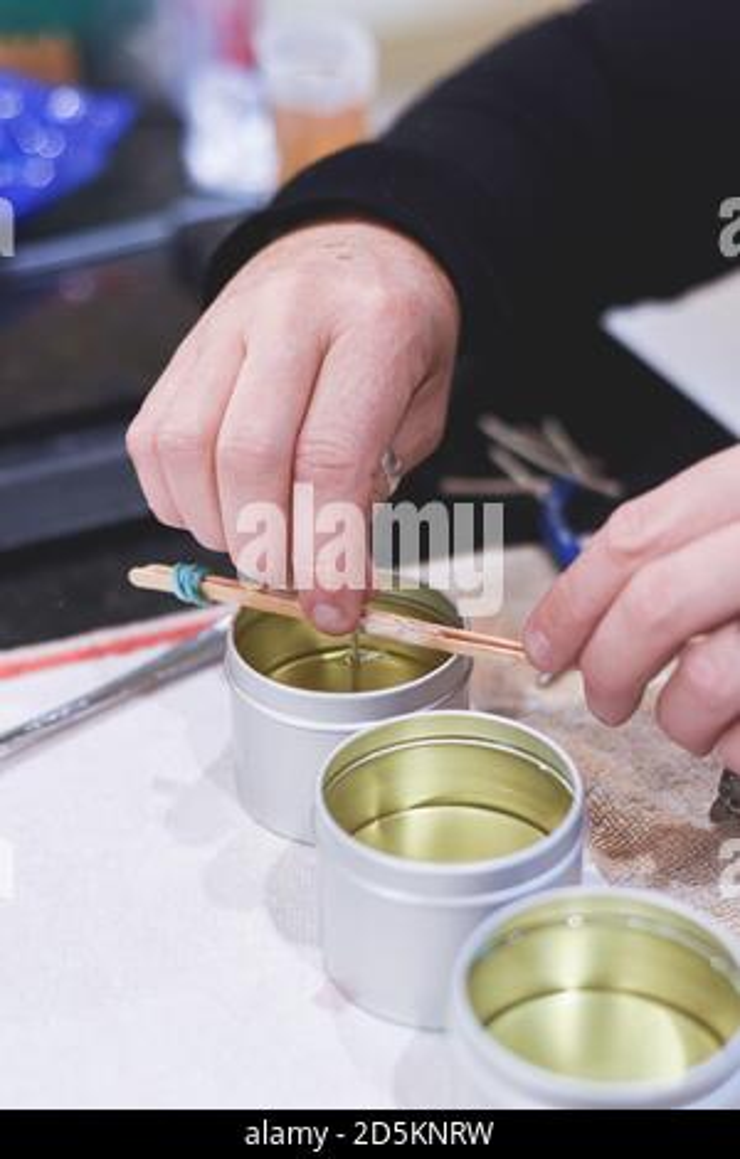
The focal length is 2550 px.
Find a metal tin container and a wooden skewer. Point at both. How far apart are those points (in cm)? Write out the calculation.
Metal tin container: pixel (435, 849), depth ≈ 70.8 cm
Wooden skewer: pixel (366, 625), depth ≈ 73.7 cm
Gap across the image ≈ 6.5 cm
Depth gap = 73.7 − 70.8 = 2.9 cm
Distance = √(gap across the image² + depth gap²) = √(6.5² + 2.9²) = 7.1 cm
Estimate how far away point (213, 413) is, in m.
0.73
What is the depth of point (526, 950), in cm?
64.5
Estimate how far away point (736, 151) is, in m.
0.97
